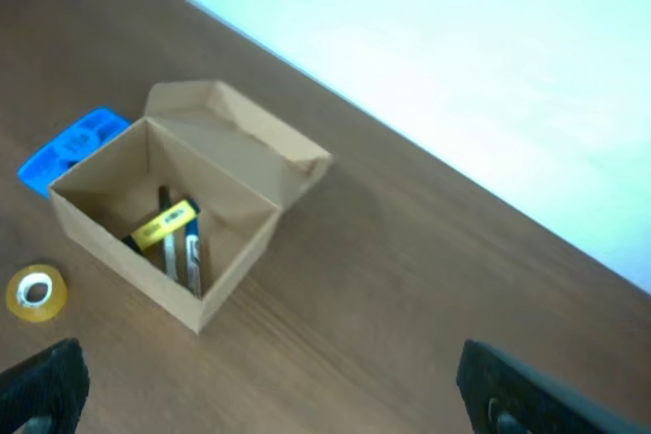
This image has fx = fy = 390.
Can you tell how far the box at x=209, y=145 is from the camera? 46.4 cm.
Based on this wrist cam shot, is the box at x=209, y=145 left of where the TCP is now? Yes.
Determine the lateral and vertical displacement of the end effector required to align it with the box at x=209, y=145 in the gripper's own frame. Left: 8.2 cm; down: 4.6 cm.
